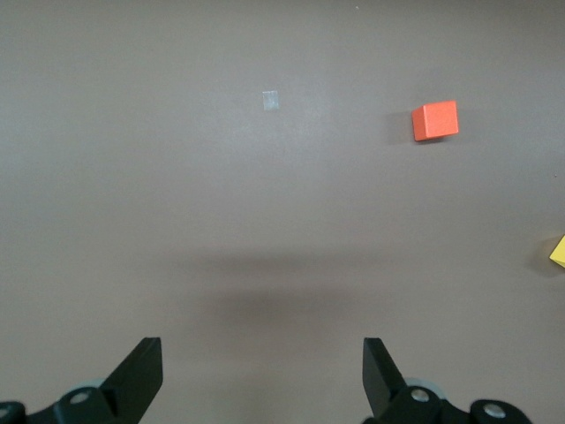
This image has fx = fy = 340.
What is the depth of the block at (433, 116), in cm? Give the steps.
True span ~ 5.0 cm
Endpoints: (432, 103), (437, 137)
Span in the image = sqrt((437 - 432)**2 + (137 - 103)**2) = 34 px
Depth = focal length * true span / span in the image = 340 * 5.0 / 34 = 50.0 cm
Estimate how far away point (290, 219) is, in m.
0.569
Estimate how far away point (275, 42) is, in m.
0.539
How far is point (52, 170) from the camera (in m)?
0.558
